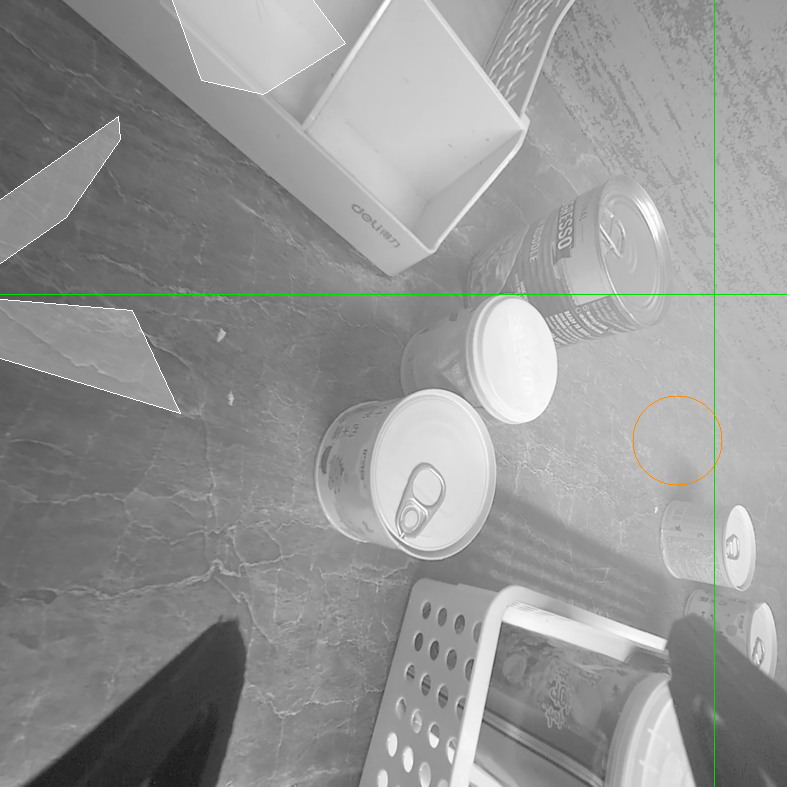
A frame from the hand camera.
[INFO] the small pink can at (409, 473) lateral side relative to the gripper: left
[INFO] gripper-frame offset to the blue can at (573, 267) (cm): 6.7 right, 3.3 up and 19.0 forward
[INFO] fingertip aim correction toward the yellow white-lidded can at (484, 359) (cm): 1.5 right and 0.0 up
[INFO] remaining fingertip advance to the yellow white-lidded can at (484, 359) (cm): 14.4
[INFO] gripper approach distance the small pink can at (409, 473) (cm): 10.4
